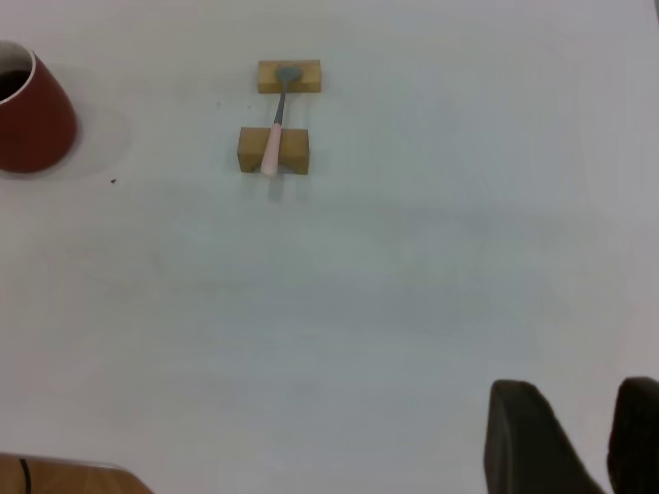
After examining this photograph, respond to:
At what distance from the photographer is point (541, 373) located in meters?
0.478

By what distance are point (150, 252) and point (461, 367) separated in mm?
271

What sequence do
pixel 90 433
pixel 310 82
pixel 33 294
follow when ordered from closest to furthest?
pixel 90 433 < pixel 33 294 < pixel 310 82

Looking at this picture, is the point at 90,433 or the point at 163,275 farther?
the point at 163,275

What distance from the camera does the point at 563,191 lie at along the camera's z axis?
555mm

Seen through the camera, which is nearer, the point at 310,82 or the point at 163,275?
the point at 163,275

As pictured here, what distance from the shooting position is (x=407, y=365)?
48.1 cm

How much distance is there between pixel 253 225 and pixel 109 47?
10.38 inches

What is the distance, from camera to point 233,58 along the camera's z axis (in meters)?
0.636

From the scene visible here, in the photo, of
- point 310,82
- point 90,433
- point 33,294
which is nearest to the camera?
point 90,433

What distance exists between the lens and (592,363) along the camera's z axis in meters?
0.481

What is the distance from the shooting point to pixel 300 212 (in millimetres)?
548

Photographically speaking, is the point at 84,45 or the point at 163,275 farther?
the point at 84,45

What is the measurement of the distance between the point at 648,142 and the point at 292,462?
428mm

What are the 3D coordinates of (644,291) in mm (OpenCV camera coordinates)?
(258, 32, 509)

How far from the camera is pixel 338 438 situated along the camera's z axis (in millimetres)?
455

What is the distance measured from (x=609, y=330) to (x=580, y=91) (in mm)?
248

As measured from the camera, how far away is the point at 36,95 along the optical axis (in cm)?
52.5

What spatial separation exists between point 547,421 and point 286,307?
0.405 metres

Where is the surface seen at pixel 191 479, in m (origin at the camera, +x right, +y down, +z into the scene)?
(-0.093, 0.160, 0.443)

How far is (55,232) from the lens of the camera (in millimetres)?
541

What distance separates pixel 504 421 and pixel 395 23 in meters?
0.614

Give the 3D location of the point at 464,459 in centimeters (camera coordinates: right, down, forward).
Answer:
(10.0, 14.7, 44.8)
